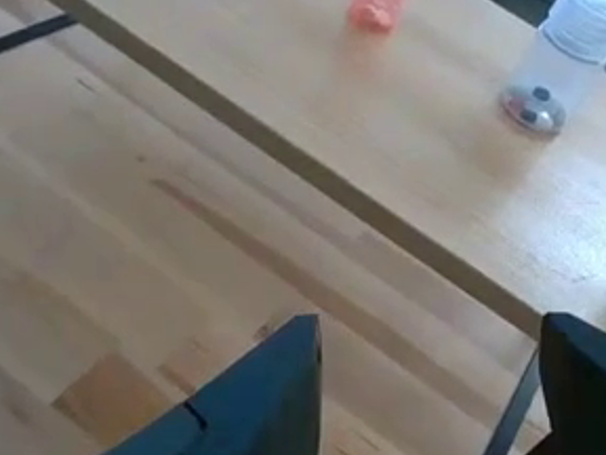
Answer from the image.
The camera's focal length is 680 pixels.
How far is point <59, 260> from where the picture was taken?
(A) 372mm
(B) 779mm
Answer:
(A)
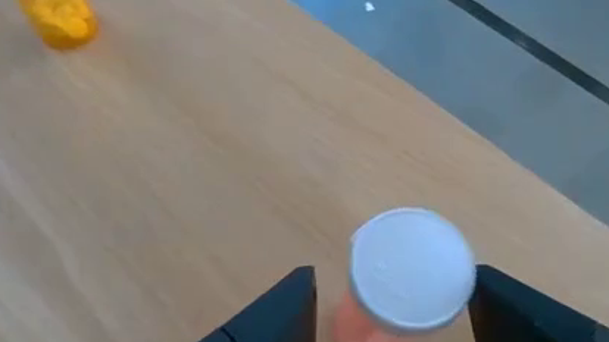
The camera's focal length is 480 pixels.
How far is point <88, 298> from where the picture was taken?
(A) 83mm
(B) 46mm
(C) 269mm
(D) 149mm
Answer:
(D)
